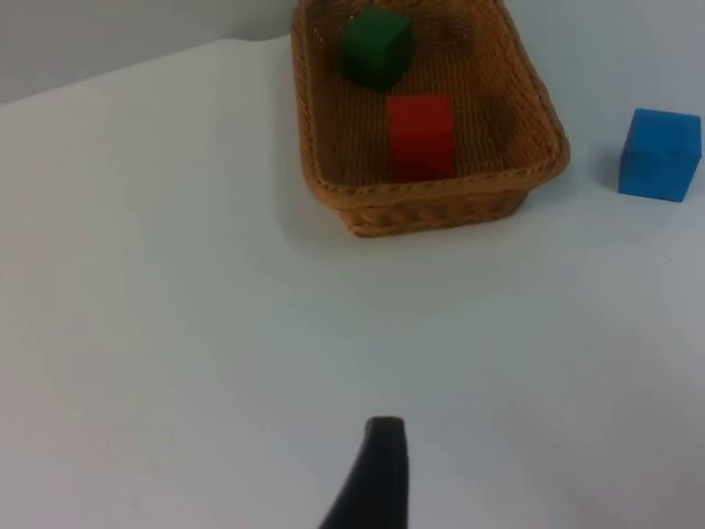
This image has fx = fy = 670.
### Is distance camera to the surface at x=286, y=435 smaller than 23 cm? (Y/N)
N

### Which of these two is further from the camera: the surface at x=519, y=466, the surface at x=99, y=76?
The surface at x=99, y=76 sits farther back.

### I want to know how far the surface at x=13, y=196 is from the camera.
Roughly 58.9 cm.

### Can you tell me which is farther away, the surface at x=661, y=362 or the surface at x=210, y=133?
The surface at x=210, y=133, it's more distant.

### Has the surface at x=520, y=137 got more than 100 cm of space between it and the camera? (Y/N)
N

